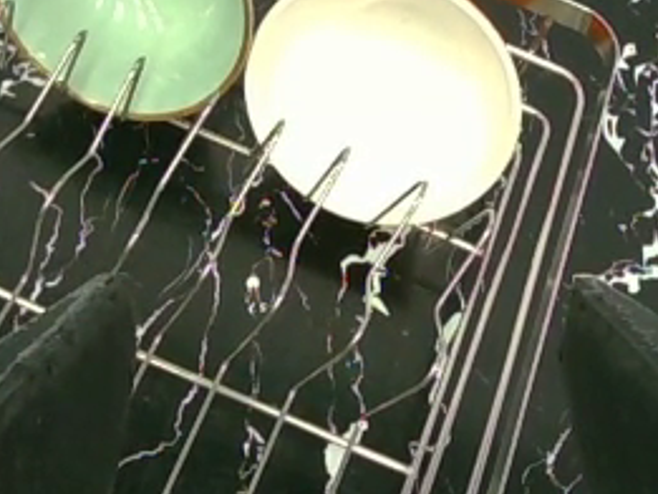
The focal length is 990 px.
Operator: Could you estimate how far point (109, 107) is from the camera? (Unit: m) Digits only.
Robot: 0.442
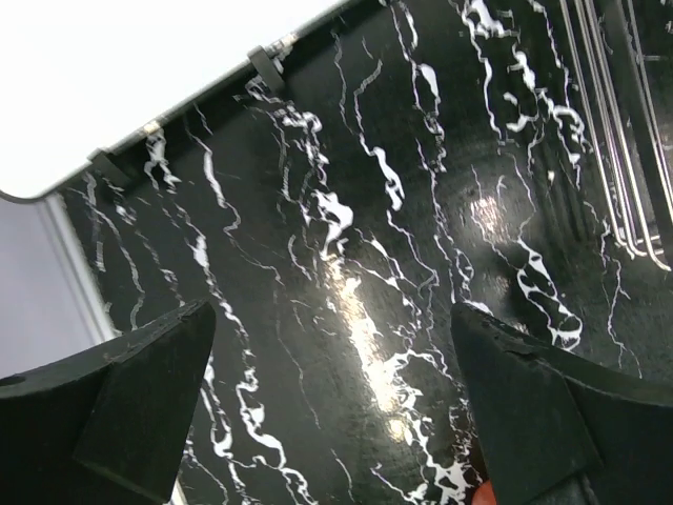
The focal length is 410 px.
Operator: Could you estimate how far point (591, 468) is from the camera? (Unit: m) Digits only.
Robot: 0.069
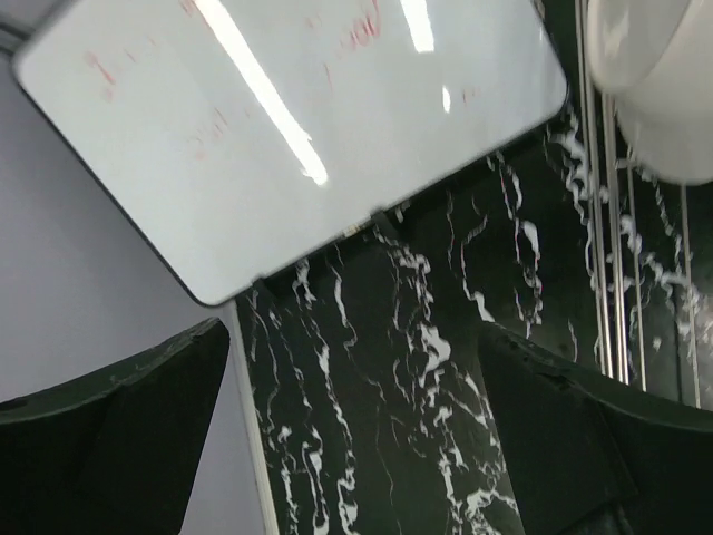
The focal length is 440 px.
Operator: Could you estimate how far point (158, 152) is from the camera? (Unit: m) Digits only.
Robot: 0.409
